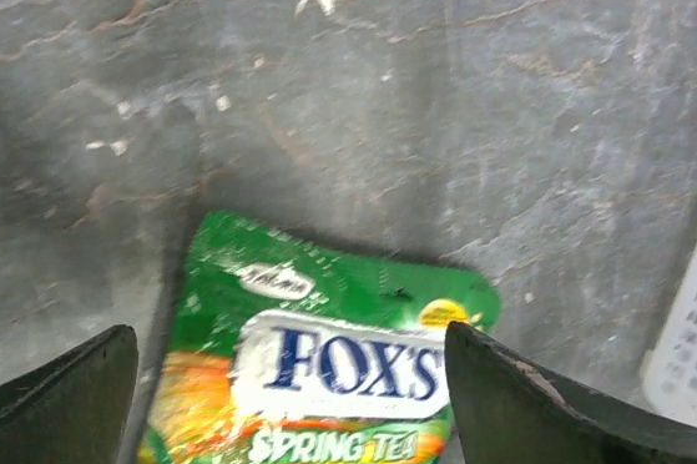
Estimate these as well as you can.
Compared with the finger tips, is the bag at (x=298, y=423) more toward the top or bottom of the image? The bag at (x=298, y=423) is closer to the bottom edge than the finger tips.
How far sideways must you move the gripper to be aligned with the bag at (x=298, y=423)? Around 0.002 metres to the right.
